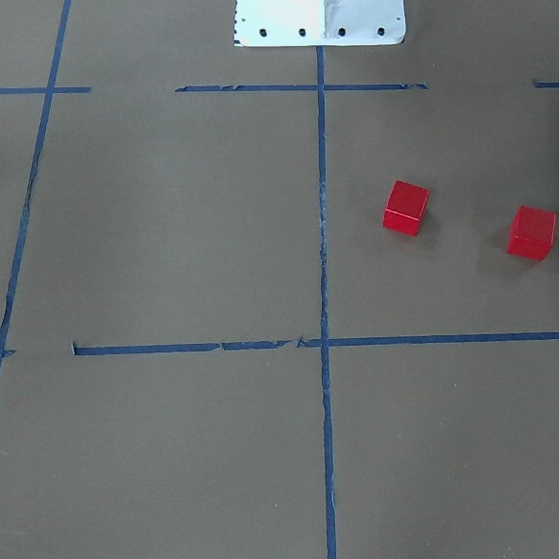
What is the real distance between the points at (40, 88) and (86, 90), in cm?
6.8
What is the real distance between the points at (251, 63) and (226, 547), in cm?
67.9
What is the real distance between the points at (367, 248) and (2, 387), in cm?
48.0
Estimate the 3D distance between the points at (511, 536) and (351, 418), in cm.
22.6
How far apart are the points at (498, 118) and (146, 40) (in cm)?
54.9
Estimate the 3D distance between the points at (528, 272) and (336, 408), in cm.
31.3
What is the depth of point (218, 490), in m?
0.759
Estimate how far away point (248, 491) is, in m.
0.760
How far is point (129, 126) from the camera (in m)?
0.960
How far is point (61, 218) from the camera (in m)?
0.887
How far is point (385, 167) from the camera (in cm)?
94.5
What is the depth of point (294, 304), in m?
0.854
